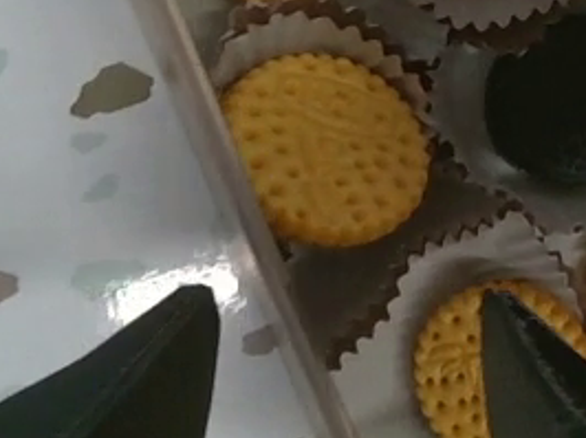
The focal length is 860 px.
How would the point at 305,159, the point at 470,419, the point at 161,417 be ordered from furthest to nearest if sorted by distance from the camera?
the point at 470,419
the point at 305,159
the point at 161,417

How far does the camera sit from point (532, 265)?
0.704 ft

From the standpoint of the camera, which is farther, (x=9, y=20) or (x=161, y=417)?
(x=9, y=20)

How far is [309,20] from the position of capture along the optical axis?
0.187m

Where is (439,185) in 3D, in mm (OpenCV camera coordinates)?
(35, -8, 200)

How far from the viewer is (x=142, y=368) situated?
0.106 meters

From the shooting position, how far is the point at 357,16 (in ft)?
0.619

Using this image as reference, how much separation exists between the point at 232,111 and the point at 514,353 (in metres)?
0.094

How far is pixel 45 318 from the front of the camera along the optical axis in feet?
0.693

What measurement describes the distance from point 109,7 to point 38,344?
0.265ft

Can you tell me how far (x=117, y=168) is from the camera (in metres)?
0.206

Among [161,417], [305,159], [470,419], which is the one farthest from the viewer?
[470,419]

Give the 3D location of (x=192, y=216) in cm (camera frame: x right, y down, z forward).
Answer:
(-2.4, -0.1, 21.4)

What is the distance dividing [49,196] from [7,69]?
30mm

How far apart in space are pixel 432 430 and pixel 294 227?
84 mm

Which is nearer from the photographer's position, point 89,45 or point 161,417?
point 161,417

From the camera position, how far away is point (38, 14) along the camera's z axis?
0.194 meters

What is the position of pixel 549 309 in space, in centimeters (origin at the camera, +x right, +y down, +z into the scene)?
(6.5, 2.3, 21.4)

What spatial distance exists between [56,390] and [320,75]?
4.31 inches

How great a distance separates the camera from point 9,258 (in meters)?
0.206

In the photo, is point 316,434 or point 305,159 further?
point 316,434

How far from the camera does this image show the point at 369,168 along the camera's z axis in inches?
7.29

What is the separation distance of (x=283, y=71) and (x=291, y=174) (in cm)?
2.6
